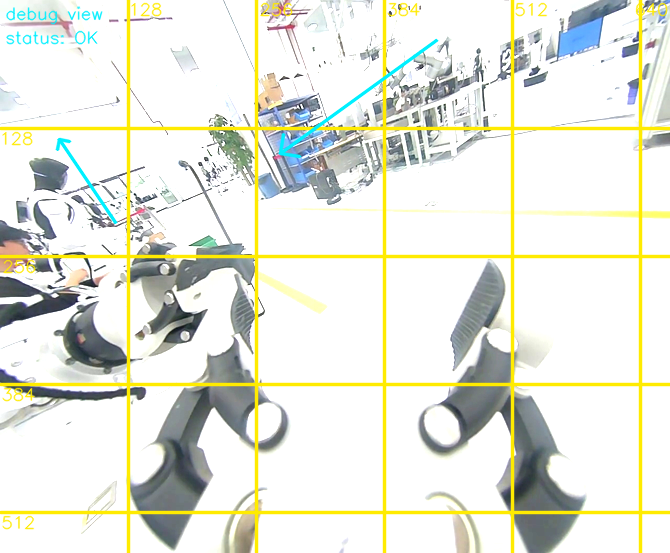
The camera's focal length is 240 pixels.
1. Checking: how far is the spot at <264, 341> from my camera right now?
154.6 centimetres
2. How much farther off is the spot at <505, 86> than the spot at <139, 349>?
498.6 centimetres
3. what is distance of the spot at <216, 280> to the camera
17.4 centimetres
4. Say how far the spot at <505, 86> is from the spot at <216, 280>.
716.6 centimetres
